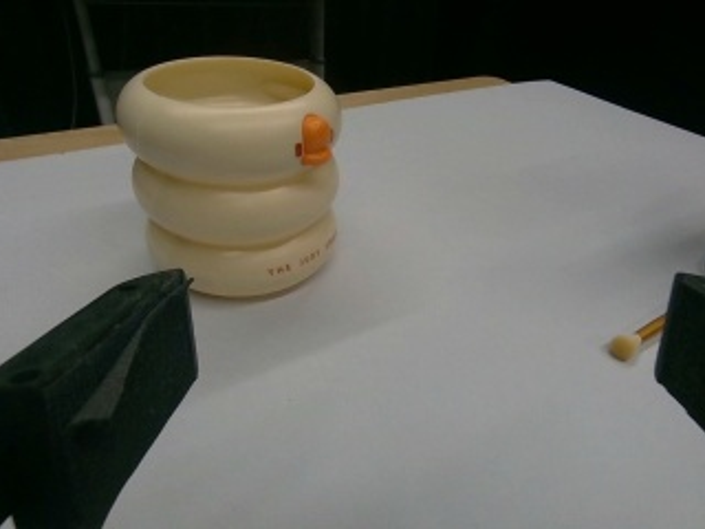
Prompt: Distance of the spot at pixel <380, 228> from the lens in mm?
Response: 317 millimetres

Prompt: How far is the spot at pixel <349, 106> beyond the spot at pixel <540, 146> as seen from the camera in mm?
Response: 92 millimetres

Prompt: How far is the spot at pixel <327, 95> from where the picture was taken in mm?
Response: 231 millimetres

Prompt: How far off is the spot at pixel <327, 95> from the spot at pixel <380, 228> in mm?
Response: 108 millimetres

